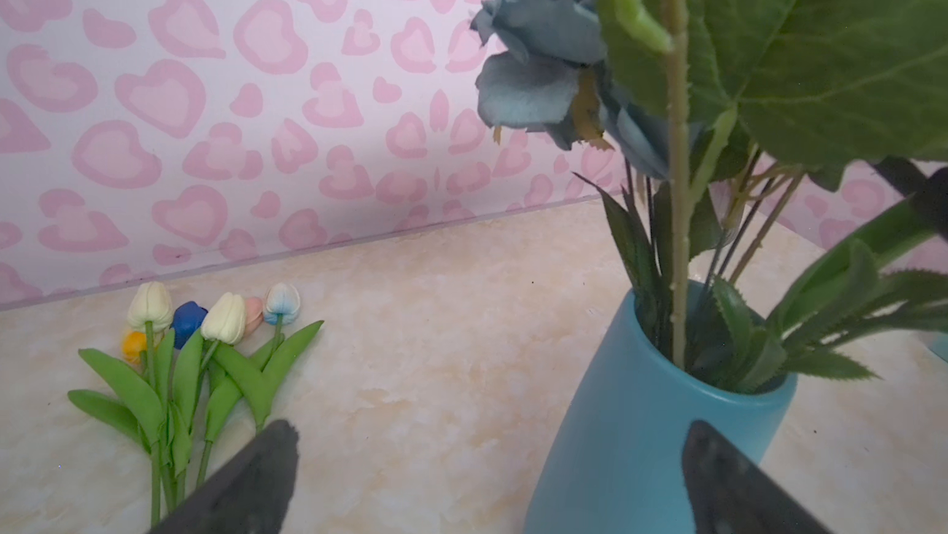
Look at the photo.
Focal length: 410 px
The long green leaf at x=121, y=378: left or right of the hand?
Left.
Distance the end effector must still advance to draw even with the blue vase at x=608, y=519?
2.1in.
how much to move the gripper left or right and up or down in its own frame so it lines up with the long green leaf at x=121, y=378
11.0in left / 6.5in down.
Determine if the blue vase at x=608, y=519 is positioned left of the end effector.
No.
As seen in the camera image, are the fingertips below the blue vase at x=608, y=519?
No.
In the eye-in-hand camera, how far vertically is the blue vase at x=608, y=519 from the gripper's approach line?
5.0in down.
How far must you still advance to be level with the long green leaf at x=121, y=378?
6.8in.
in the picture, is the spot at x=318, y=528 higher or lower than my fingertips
Lower.
